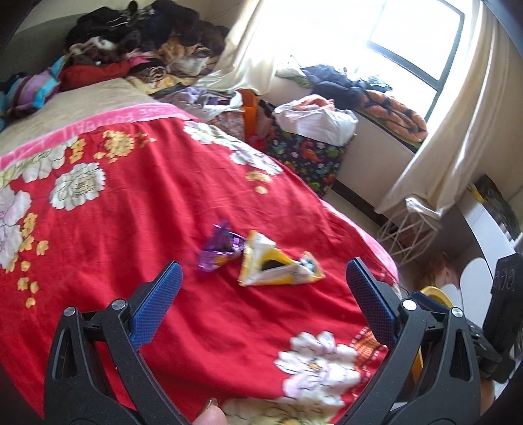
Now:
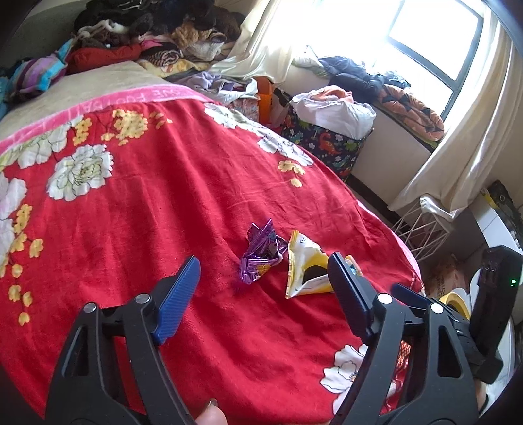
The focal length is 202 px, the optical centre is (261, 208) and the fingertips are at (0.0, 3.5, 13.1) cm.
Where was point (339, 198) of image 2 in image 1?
[303, 202]
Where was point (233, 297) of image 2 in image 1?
[195, 282]
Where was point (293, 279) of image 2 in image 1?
[249, 270]
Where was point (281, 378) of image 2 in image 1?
[235, 353]
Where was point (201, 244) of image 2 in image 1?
[172, 241]
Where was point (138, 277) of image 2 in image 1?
[123, 267]
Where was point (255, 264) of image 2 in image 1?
[212, 255]
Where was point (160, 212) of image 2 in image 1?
[141, 217]
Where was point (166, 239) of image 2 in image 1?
[146, 238]
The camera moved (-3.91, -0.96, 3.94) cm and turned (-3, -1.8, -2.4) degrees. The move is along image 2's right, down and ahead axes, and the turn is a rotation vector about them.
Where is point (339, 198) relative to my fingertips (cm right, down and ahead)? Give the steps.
In image 1: (303, 202)
Lens distortion: too large to triangulate
Depth by eye ≈ 29.8 cm
Right of the camera ≈ 12.2 cm
Down from the camera ≈ -1.5 cm
Offset = (right, down, depth) - fingertips = (12.2, -1.5, 29.8) - (0.0, 3.5, 13.1) = (12.2, -5.0, 16.7) cm
Is that point where the fingertips would close? no
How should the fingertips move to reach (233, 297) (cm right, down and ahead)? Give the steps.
In image 1: (195, 282)
Lens distortion: too large to triangulate
Depth by eye ≈ 14.6 cm
Right of the camera ≈ -2.2 cm
Down from the camera ≈ 7.0 cm
Offset = (right, down, depth) - fingertips = (-2.2, 7.0, 14.6) - (0.0, 3.5, 13.1) = (-2.2, 3.5, 1.5) cm
Is that point where the fingertips would close? no
